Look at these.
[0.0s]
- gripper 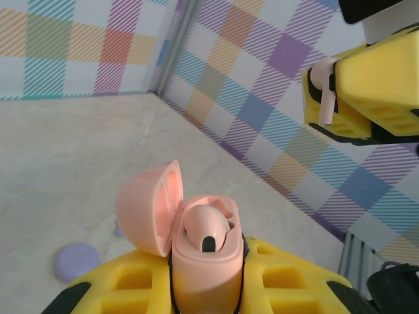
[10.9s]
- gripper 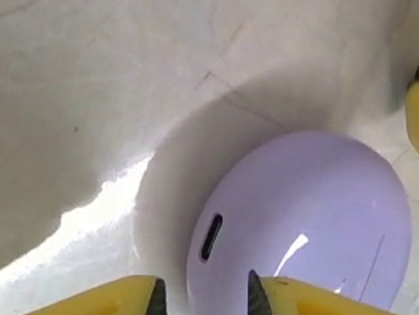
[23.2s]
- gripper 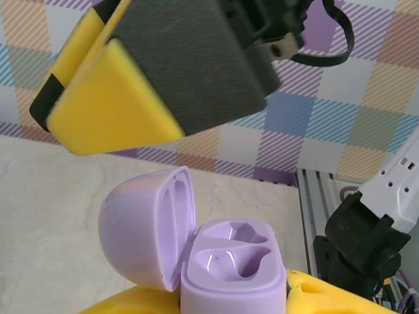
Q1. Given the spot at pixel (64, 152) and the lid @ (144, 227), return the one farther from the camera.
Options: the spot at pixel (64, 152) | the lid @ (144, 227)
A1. the spot at pixel (64, 152)

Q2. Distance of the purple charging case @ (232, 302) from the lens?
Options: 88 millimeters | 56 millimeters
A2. 56 millimeters

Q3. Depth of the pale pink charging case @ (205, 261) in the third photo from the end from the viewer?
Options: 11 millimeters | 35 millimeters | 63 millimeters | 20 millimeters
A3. 63 millimeters

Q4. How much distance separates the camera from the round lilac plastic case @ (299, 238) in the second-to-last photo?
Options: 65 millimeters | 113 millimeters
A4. 113 millimeters

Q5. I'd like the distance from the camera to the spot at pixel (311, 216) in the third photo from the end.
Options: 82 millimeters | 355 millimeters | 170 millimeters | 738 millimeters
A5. 738 millimeters

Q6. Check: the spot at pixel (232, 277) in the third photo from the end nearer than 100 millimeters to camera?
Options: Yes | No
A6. Yes

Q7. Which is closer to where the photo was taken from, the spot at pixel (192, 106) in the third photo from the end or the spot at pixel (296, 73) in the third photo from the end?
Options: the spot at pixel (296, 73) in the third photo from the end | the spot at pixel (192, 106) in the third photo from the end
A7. the spot at pixel (296, 73) in the third photo from the end

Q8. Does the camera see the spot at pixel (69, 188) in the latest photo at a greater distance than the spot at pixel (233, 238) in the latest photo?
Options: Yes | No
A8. Yes

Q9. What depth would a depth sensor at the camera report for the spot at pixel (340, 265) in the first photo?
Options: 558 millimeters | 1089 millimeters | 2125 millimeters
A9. 558 millimeters

